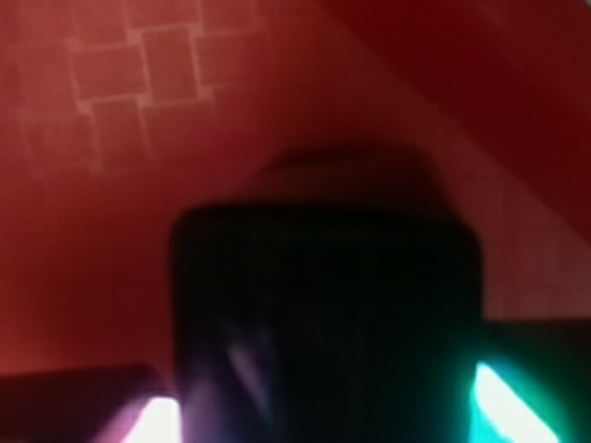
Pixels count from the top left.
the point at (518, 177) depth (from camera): 0.078 meters
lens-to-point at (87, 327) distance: 0.084 meters
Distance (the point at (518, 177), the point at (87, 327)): 0.068 meters
